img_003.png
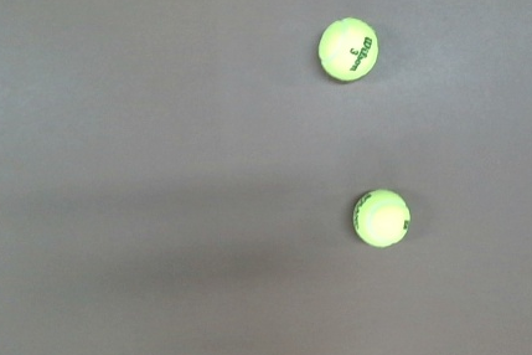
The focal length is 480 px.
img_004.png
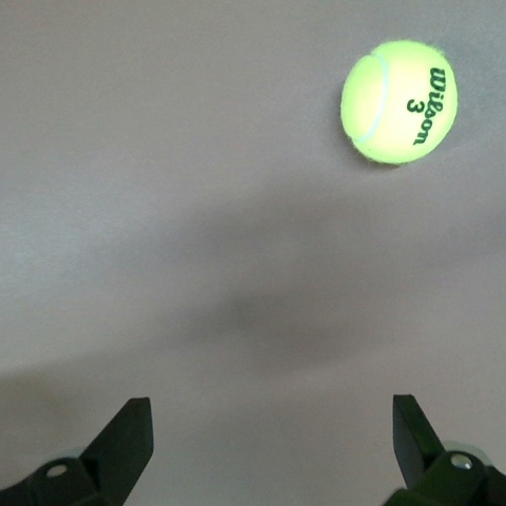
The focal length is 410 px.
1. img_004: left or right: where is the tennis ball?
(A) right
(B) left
(A) right
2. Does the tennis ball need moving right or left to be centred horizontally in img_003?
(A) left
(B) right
(A) left
